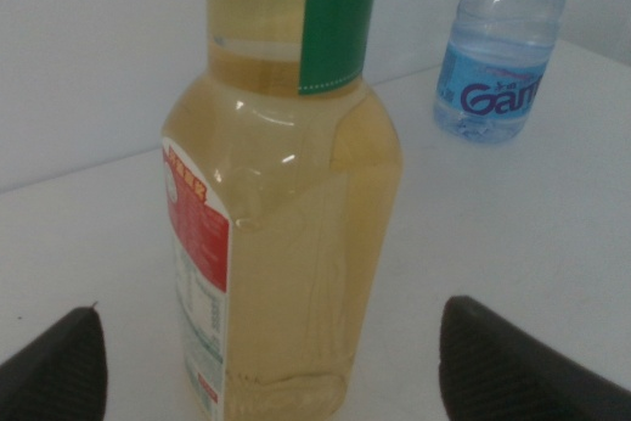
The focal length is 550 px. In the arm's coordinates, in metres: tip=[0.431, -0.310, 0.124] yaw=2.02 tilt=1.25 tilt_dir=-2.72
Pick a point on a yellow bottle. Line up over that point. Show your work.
Yellow bottle: pixel (283, 153)
Spot straight below the gripper: below the picture
Offset right in the picture ≈ 0.008 m
Offset up in the picture ≈ 0.087 m
Picture right, in the arm's axes = (cos(yaw), sin(yaw)) = (cos(2.02), sin(2.02)) = (-0.434, 0.901)
Picture up, in the arm's axes = (-sin(yaw), cos(yaw)) = (-0.901, -0.434)
Move = offset right * picture right + offset up * picture up = 0.008 * (-0.434, 0.901) + 0.087 * (-0.901, -0.434) = (-0.082, -0.031) m
Goal = tip + move = (0.431, -0.310) + (-0.082, -0.031) = (0.349, -0.341) m
Distance to move = sqrt((-0.082)^2 + (-0.031)^2) = 0.088 m
Lined up before moving (within 0.02 m)? 0.088 >= 0.02, so no
